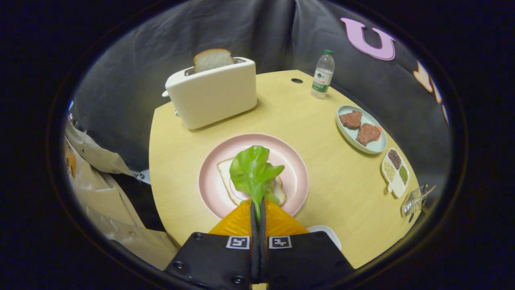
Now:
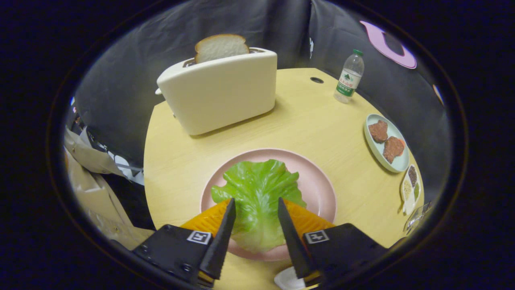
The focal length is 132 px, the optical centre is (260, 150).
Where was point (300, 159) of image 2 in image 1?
[276, 141]
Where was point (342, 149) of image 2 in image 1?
[316, 135]
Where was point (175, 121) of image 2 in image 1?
[177, 119]
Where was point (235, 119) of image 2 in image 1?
[225, 115]
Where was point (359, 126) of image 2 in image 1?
[332, 116]
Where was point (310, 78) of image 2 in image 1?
[291, 79]
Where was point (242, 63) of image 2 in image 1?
[228, 71]
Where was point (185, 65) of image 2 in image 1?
[185, 73]
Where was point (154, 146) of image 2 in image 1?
[158, 141]
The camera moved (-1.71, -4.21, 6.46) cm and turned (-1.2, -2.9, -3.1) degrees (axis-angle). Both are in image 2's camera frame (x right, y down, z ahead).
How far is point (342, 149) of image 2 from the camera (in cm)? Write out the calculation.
Match in image 1: (316, 135)
Lens distortion: too large to triangulate
Depth ≈ 25.4 cm
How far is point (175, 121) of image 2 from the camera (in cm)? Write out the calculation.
Match in image 1: (177, 119)
Lens distortion: too large to triangulate
Depth ≈ 30.4 cm
